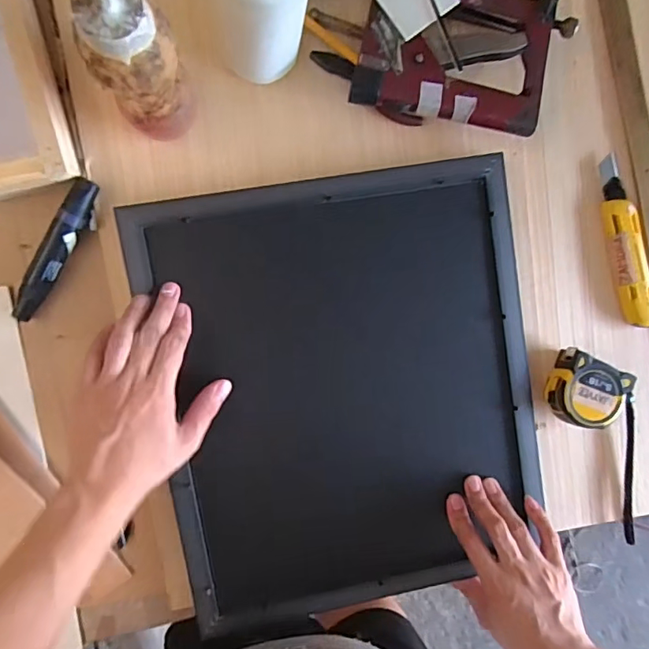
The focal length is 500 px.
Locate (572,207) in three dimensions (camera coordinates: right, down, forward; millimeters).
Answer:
(240, -112, 484)

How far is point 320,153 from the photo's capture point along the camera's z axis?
0.47 meters

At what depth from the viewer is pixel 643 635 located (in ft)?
4.56

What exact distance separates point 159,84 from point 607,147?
41.1 cm

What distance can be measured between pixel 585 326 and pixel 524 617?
0.903 feet

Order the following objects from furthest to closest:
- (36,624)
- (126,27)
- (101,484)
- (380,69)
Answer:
(380,69), (101,484), (36,624), (126,27)

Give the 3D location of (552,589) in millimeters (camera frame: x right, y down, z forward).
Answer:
(198, 230, 423)

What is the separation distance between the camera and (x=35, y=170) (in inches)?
16.11

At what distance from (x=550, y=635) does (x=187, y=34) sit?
0.60 meters

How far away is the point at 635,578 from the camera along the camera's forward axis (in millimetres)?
1352

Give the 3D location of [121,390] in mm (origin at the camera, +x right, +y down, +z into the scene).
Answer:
(-156, 51, 387)

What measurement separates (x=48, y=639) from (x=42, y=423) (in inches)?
7.53

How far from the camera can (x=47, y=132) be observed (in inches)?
16.01

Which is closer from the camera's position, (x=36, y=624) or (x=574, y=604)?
(x=36, y=624)

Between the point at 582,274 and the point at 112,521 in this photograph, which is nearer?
the point at 112,521

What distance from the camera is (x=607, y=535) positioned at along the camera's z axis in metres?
1.34

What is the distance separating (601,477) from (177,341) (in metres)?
0.44

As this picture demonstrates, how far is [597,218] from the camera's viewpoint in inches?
19.08

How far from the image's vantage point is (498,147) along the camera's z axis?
1.567 feet

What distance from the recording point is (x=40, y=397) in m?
0.45

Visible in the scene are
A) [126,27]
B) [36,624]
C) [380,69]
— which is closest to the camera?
[126,27]

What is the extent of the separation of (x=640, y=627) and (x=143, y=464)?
5.389 ft

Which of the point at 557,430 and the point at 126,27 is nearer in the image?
the point at 126,27
